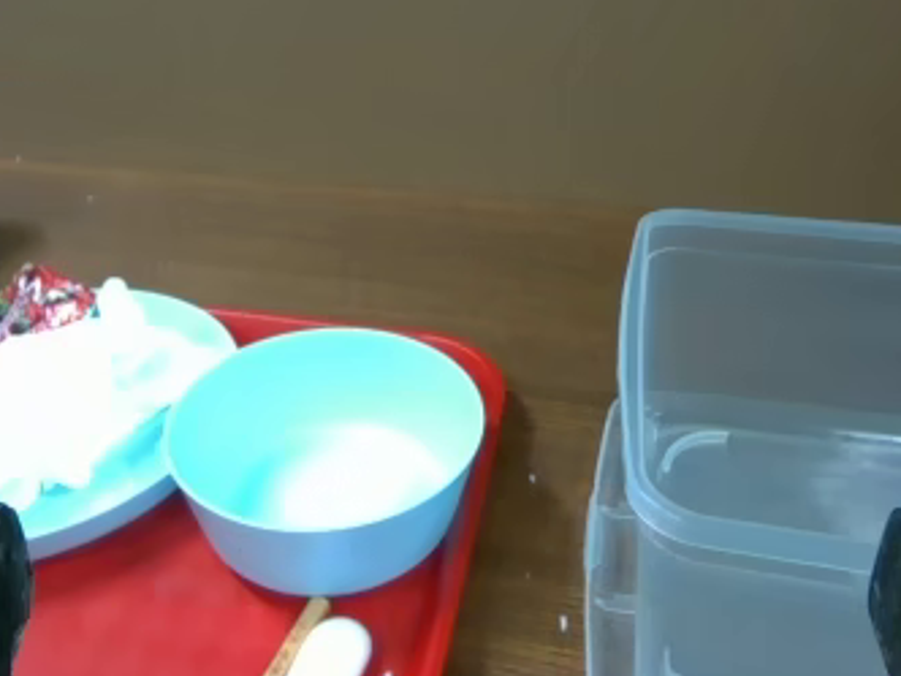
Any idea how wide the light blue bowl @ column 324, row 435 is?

11.7 cm.

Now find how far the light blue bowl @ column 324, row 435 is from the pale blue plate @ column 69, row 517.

10.5 cm.

